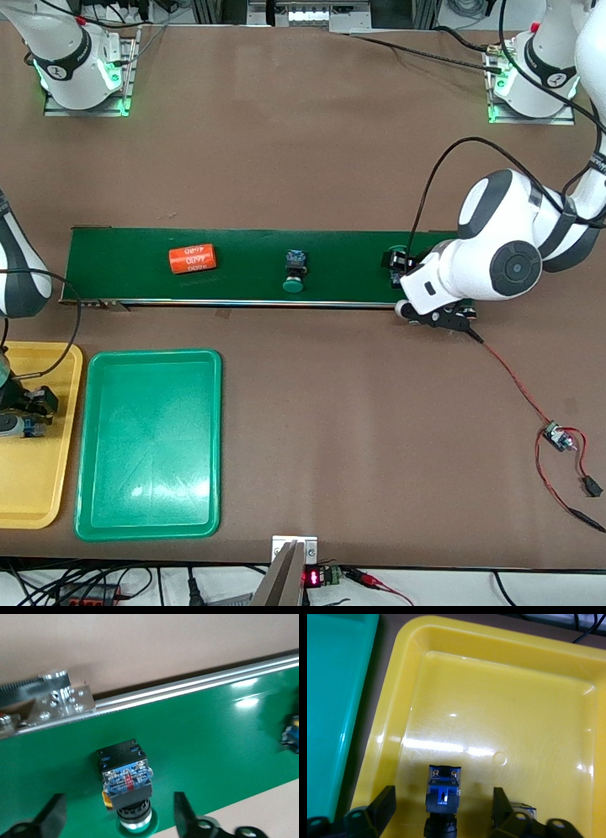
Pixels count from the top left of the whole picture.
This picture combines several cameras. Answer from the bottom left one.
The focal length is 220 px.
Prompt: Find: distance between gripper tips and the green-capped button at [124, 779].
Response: Approx. 0.02 metres.

